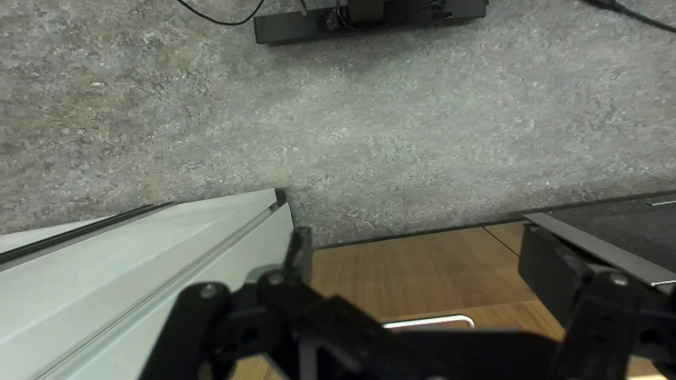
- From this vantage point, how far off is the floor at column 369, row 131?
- Estimated at 111.5 centimeters.
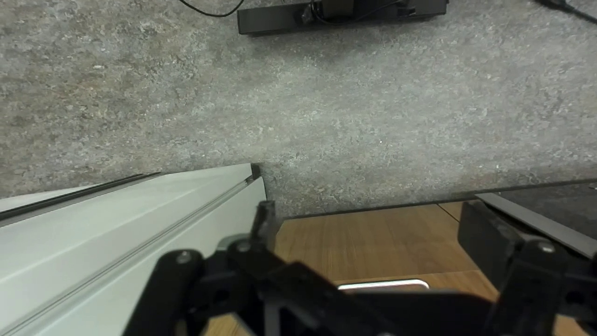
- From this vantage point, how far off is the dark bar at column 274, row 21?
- Estimated at 104.9 centimeters.
